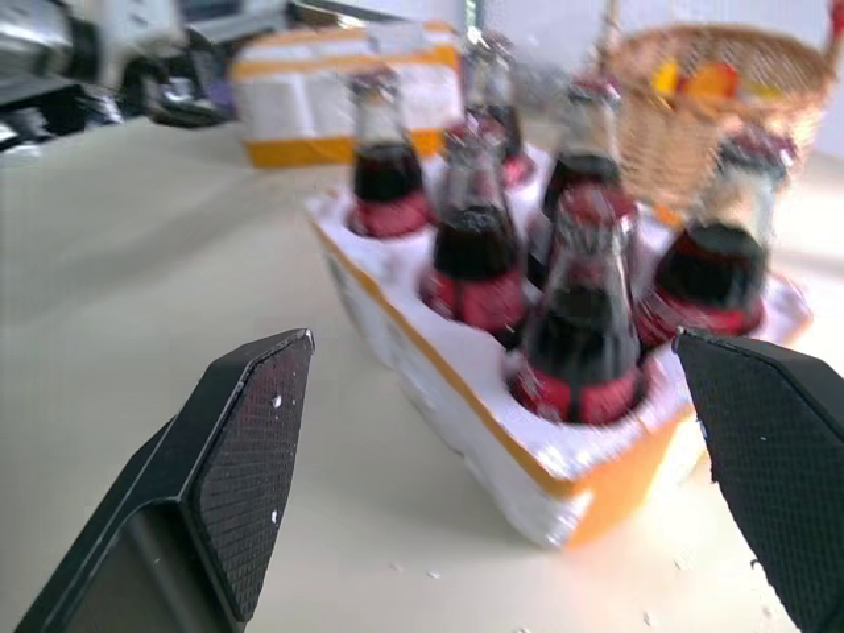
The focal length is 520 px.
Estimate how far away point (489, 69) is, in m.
0.319
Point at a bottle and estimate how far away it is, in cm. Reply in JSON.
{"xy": [391, 205], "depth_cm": 29.4}
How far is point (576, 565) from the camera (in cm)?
26.0
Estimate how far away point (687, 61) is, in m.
0.517
